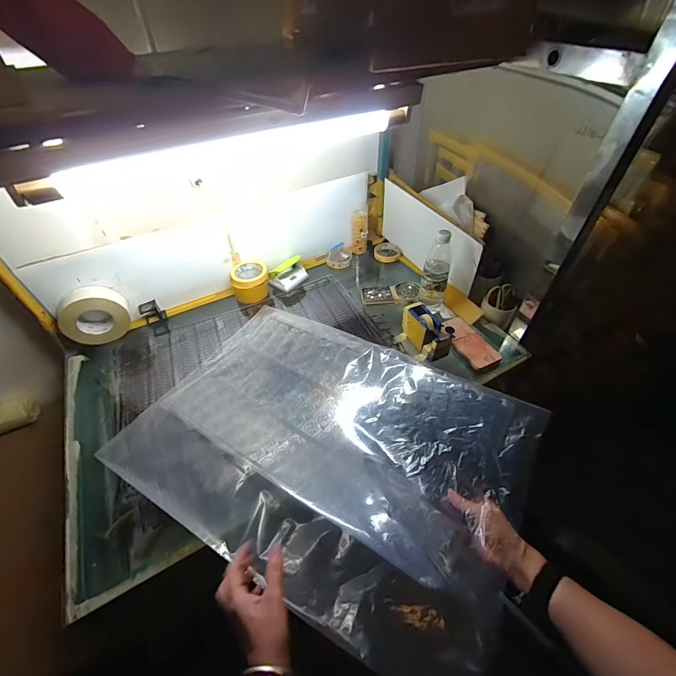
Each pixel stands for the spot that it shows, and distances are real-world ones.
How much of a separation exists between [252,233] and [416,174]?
0.612m

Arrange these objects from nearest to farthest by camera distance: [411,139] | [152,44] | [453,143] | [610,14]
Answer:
[610,14] < [152,44] < [453,143] < [411,139]

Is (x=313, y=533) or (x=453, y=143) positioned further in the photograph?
(x=453, y=143)

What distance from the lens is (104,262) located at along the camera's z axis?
82.8cm

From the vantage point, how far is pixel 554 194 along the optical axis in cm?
75.6

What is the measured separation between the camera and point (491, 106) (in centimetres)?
82.2

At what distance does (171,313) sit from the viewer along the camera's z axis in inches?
38.61

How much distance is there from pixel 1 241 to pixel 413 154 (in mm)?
1169

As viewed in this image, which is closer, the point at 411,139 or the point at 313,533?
the point at 313,533

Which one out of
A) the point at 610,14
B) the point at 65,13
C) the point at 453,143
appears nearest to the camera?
the point at 65,13

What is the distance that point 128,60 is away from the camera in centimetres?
49.6

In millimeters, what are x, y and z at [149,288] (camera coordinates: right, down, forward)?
(-510, -134, 915)

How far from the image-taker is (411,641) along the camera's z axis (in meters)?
0.417

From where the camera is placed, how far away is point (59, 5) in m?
0.429

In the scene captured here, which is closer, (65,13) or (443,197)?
(65,13)

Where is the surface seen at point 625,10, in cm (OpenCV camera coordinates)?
(47.0, -53.6, 55.2)

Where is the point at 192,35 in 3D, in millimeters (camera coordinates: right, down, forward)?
(-318, -660, 735)

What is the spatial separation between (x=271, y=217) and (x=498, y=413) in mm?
905

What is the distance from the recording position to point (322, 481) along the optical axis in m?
0.537

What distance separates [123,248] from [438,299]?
80.2 centimetres

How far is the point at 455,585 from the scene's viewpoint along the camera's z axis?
1.292 feet

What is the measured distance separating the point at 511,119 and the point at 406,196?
0.300 m

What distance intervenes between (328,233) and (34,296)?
0.819 metres
